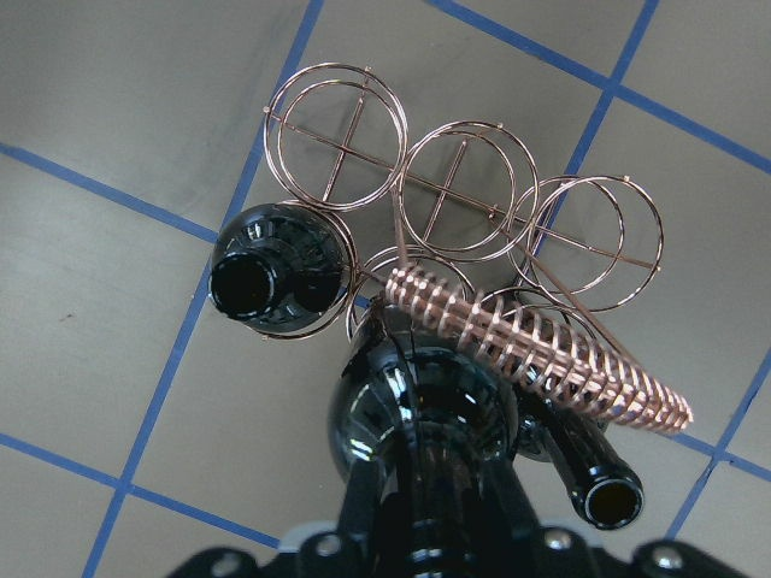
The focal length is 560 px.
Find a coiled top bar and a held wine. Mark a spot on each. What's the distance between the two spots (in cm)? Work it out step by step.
Coiled top bar: at (543, 342), depth ≈ 15.7 cm
Held wine: at (423, 420), depth ≈ 17.1 cm
Offset in the image plane ≈ 4.2 cm
Depth offset = 17.1 − 15.7 = 1.4 cm
Total distance = √(offset in the image plane² + depth offset²) = √(4.2² + 1.4²) = 4.4 cm
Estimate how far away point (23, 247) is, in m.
0.453
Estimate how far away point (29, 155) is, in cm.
43.9
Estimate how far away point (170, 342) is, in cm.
47.1
